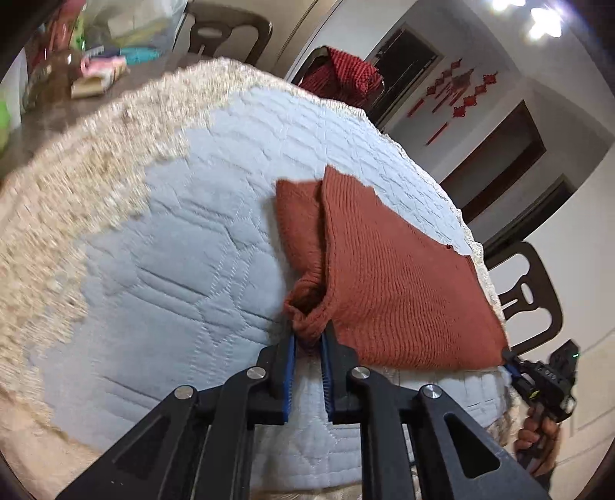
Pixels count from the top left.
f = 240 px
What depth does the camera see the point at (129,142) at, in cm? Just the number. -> 14
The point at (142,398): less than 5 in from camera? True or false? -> true
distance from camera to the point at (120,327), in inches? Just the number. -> 3
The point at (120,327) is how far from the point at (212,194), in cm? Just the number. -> 11
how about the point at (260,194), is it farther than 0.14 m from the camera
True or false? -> true
